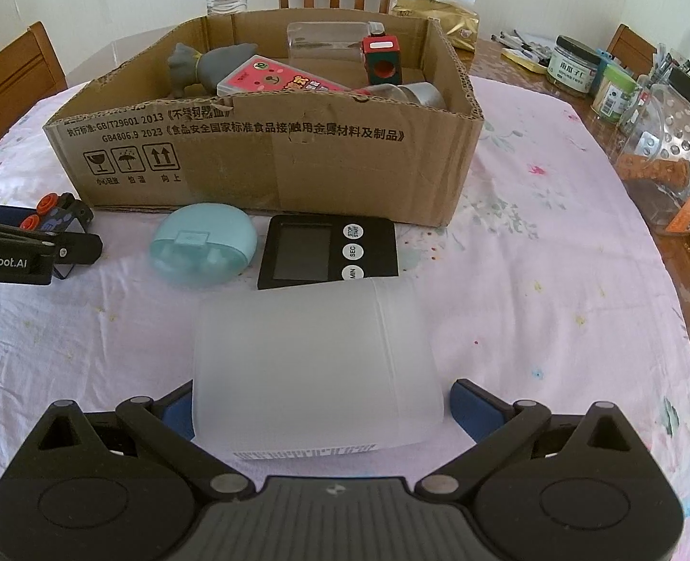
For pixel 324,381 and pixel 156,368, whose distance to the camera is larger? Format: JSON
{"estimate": "pixel 156,368"}
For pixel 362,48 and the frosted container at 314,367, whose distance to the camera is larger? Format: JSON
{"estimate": "pixel 362,48"}
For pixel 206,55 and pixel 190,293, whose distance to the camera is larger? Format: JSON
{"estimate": "pixel 206,55"}
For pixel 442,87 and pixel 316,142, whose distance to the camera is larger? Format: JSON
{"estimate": "pixel 442,87"}
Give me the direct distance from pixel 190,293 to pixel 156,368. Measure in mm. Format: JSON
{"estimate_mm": 44}
